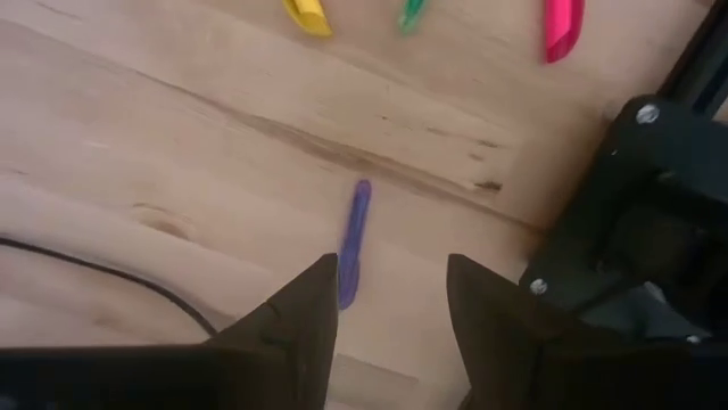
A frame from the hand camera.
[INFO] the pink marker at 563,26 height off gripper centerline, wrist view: 76 millimeters up
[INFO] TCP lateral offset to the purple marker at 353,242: 15 millimeters to the left
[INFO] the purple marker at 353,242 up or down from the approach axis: down
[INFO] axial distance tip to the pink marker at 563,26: 110 millimeters
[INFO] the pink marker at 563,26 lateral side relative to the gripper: right
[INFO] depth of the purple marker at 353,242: 235 millimeters
